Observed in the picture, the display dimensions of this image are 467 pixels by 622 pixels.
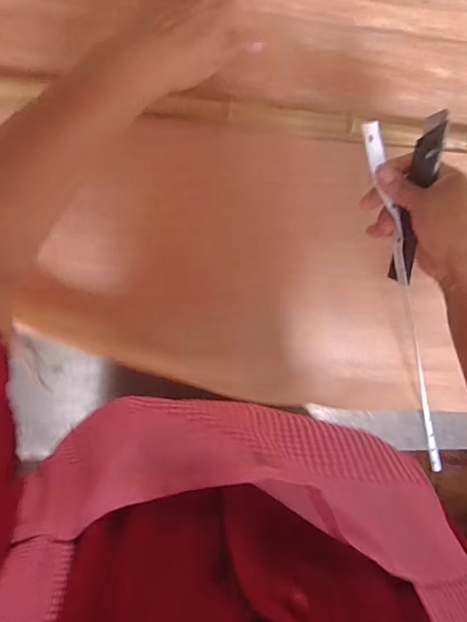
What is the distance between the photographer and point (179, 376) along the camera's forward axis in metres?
0.50

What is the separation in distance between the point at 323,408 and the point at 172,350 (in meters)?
0.21

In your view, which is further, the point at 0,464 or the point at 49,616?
the point at 0,464

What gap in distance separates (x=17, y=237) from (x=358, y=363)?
402mm

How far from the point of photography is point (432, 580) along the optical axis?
0.760 feet

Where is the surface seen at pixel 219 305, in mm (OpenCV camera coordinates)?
(-16, -6, 488)

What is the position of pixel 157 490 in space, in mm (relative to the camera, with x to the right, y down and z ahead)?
(-41, 97, 239)

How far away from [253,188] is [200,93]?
0.350 ft

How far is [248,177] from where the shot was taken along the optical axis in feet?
1.53

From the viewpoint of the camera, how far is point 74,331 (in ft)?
1.59

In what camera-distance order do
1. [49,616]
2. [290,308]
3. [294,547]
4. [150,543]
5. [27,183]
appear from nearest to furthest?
[49,616] < [150,543] < [294,547] < [27,183] < [290,308]

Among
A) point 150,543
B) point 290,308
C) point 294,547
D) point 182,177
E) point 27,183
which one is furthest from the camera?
point 290,308

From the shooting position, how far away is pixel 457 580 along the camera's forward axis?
0.758 feet

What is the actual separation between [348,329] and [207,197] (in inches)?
8.70

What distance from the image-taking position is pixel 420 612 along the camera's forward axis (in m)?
0.22

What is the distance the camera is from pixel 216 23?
1.162 feet

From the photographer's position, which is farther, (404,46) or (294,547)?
(404,46)

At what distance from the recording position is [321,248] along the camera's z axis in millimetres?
491

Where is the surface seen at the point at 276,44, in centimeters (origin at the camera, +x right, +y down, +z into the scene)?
(4.4, -27.4, 45.9)

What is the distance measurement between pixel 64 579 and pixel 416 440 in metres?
0.51

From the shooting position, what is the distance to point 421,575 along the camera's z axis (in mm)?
234

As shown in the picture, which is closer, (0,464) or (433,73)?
(0,464)

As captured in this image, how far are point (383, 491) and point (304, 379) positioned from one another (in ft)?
0.81
